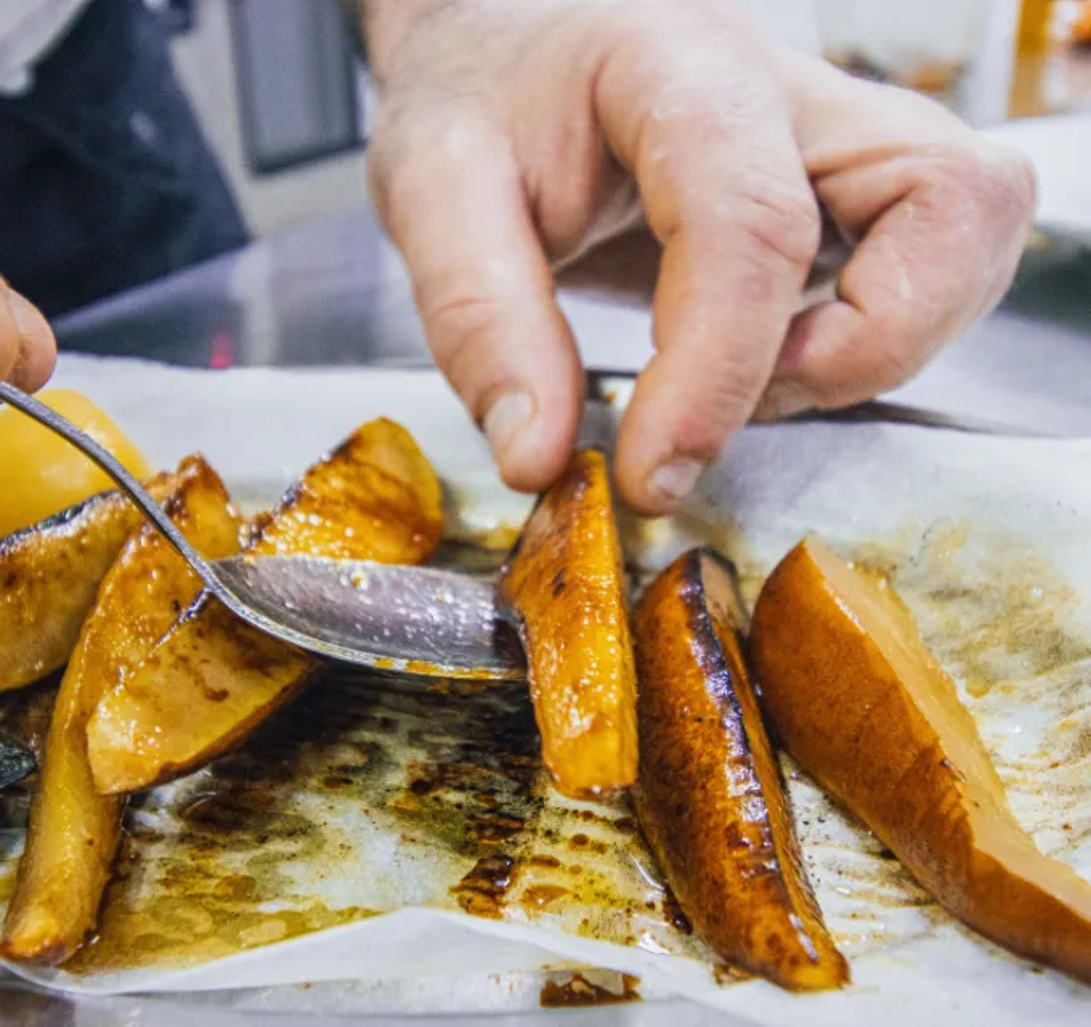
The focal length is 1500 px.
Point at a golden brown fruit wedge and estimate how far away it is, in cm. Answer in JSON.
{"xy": [721, 783], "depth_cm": 26.3}
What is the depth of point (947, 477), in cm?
33.8
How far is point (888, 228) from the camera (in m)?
0.352
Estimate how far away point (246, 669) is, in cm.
28.6
